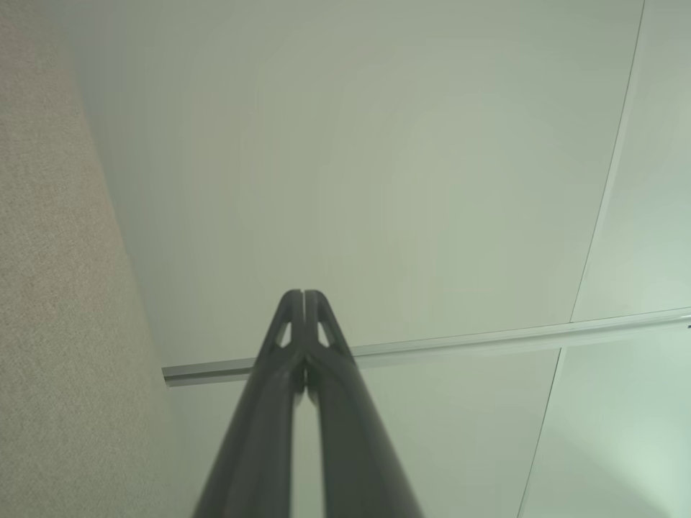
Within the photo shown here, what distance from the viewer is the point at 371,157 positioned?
678 millimetres

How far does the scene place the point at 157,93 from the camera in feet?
1.869

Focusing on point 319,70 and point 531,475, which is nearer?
point 319,70

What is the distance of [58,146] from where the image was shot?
277 mm

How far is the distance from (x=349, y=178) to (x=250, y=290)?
12.04 inches

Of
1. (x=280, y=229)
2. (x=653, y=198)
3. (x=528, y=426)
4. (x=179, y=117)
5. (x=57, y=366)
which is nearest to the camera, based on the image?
(x=57, y=366)

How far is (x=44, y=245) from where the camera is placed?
234mm

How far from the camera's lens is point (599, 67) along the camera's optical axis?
68.8cm

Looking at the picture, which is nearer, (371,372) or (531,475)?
(371,372)

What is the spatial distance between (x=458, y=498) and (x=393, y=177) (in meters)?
1.032

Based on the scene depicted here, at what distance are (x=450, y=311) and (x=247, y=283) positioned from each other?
0.472 metres

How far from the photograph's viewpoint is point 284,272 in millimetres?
732

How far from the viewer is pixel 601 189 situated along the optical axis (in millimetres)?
790

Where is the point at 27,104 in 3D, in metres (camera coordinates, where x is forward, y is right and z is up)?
(0.244, -0.243, 0.120)

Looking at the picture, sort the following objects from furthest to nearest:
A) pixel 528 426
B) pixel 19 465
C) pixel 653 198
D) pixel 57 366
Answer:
pixel 528 426, pixel 653 198, pixel 57 366, pixel 19 465

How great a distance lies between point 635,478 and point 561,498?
23.4 centimetres

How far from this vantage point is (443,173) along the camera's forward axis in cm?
71.5

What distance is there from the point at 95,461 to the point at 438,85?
71.3 cm

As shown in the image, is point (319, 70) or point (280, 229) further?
point (280, 229)

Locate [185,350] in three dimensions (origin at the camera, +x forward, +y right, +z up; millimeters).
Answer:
(753, -361, -205)

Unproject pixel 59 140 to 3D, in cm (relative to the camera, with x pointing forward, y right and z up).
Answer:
(27.9, -24.7, 10.3)

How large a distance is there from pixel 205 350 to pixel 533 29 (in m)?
0.890

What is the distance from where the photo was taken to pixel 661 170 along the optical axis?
796 millimetres
